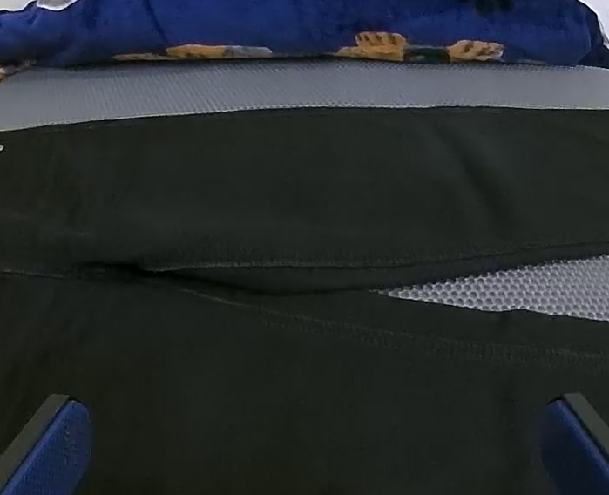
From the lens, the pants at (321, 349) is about 0.28m away.
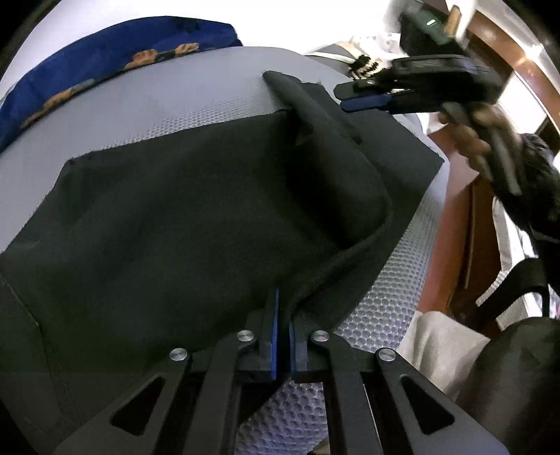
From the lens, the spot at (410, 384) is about 0.05m away.
